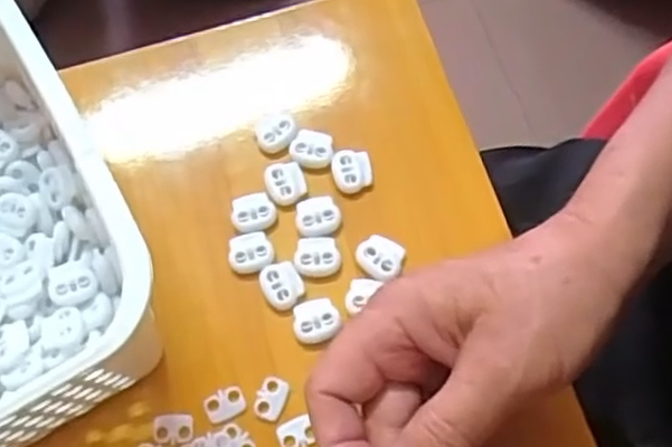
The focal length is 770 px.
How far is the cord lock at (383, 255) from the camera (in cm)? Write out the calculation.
Edges: (355, 257), (405, 257)
True size ≈ 2.4 cm
Apparent size = 405 − 355 = 50 px
Distance from the camera = focal length × true size / apparent size = 770 × 2.4 / 50 = 37.0 cm
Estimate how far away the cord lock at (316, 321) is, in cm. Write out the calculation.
Edges: (292, 321), (341, 321)
True size ≈ 2.2 cm
Apparent size = 341 − 292 = 49 px
Distance from the camera = focal length × true size / apparent size = 770 × 2.2 / 49 = 34.6 cm
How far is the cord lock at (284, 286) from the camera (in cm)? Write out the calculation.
Edges: (267, 266), (294, 306)
True size ≈ 2.3 cm
Apparent size = √((294 − 267)² + (306 − 266)²) = 48 px
Distance from the camera = focal length × true size / apparent size = 770 × 2.3 / 48 = 36.9 cm
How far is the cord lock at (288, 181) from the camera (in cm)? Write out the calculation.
Edges: (285, 161), (285, 206)
True size ≈ 2.2 cm
Apparent size = 206 − 161 = 45 px
Distance from the camera = focal length × true size / apparent size = 770 × 2.2 / 45 = 37.6 cm
